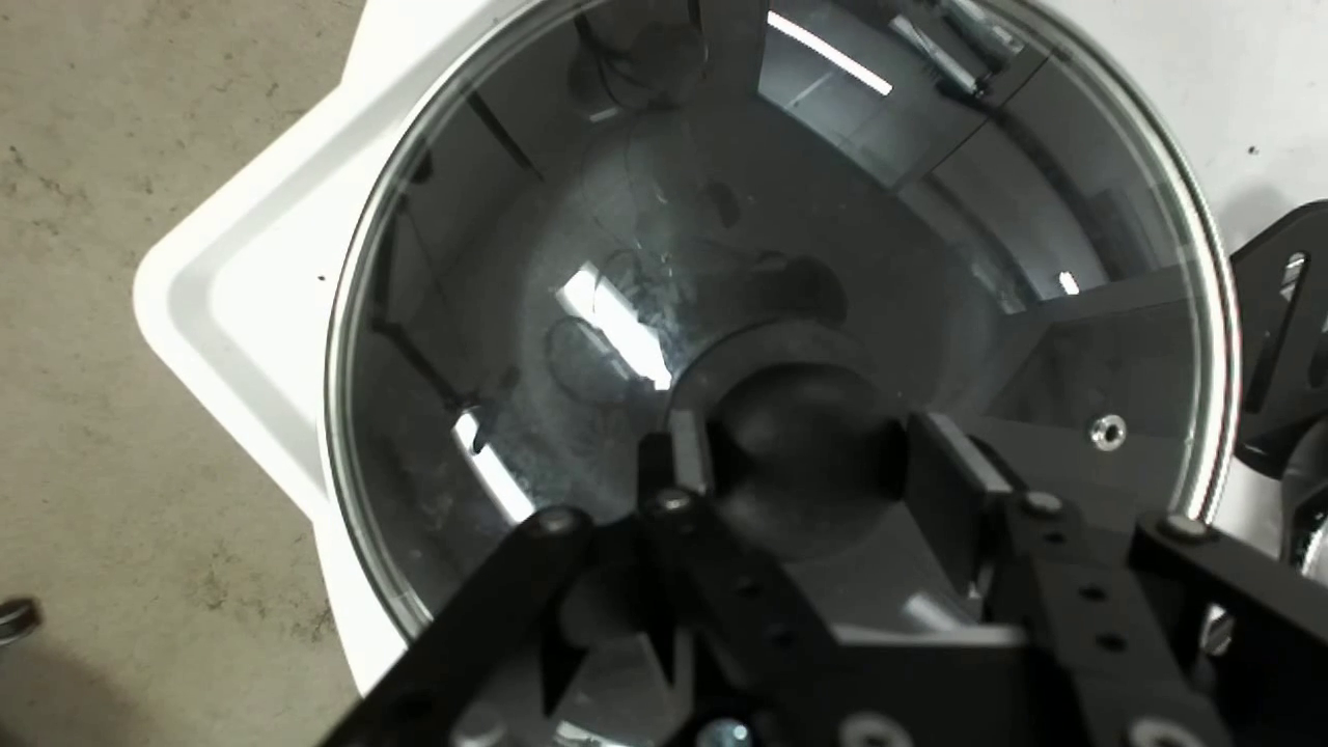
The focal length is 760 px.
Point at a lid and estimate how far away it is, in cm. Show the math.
Pixel: (846, 198)
Edges: (333, 319), (1224, 310)
Size in the image = sqrt((1224 - 333)**2 + (319 - 310)**2) = 891 px
Real size ~ 24.3 cm
Distance = focal length * real size / size in the image = 760 * 24.3 / 891 = 20.7 cm
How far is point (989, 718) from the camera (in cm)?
8.5
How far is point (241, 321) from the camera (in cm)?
35.8
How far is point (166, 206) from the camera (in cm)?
115.7
